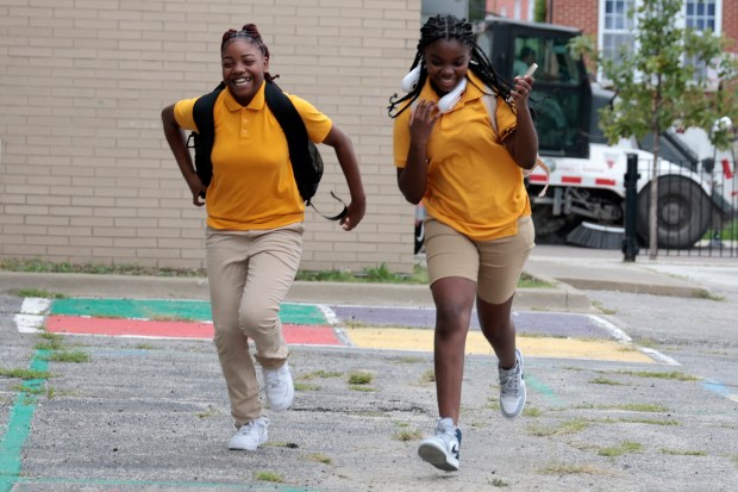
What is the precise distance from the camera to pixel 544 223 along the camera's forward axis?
24.0m

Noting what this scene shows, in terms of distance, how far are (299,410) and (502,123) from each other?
2143 millimetres

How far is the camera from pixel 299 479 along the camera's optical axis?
18.7 feet

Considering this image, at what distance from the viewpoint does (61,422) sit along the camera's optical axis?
671cm

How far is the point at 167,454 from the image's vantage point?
20.0 ft

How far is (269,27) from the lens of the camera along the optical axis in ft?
45.6

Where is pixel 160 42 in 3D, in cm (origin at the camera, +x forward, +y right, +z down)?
(1377, -196, -191)

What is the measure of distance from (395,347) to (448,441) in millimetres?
4736

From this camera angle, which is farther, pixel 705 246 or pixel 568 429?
pixel 705 246

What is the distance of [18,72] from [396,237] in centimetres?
390

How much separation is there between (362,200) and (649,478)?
5.62 feet

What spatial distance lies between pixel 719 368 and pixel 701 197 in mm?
14199

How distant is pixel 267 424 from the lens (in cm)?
659

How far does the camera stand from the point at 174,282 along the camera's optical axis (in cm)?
1282

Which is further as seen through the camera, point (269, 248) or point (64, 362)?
point (64, 362)

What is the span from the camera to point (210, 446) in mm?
6316

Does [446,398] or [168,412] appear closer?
[446,398]

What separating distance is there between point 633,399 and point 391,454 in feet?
7.81

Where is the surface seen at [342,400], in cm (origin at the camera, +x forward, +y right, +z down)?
(775, -14, 82)

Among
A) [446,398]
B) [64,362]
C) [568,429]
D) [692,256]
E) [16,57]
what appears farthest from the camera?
[692,256]

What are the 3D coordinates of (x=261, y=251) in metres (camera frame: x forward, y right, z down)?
(6.30, -0.46, 0.03)

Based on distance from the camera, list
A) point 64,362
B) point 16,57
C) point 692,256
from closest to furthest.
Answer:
point 64,362
point 16,57
point 692,256

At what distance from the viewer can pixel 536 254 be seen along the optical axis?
68.1 feet
